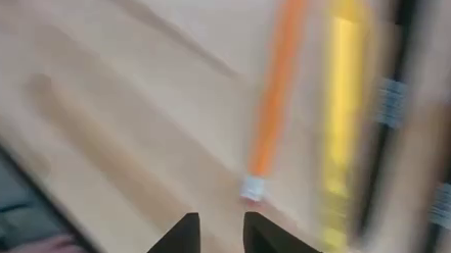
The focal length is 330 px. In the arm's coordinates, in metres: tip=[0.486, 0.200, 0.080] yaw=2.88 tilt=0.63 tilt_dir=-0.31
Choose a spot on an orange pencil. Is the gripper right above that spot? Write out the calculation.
Orange pencil: at (278, 89)
Going straight down, the gripper lands at: (307, 169)
Offset right in the image ≈ -0.018 m
Offset up in the image ≈ 0.039 m
Image right, in the arm's axes = (cos(yaw), sin(yaw)) = (cos(2.88), sin(2.88)) = (-0.966, 0.259)
Image up, in the arm's axes = (-sin(yaw), cos(yaw)) = (-0.259, -0.966)
Move = offset right * image right + offset up * image up = -0.018 * (-0.966, 0.259) + 0.039 * (-0.259, -0.966) = (0.007, -0.042) m
New position = tip + move = (0.486, 0.200) + (0.007, -0.042) = (0.493, 0.158) m
Length of the move = sqrt(0.007^2 + (-0.042)^2) = 0.043 m
Lined up (within 0.02 m)? 0.043 >= 0.02, so no
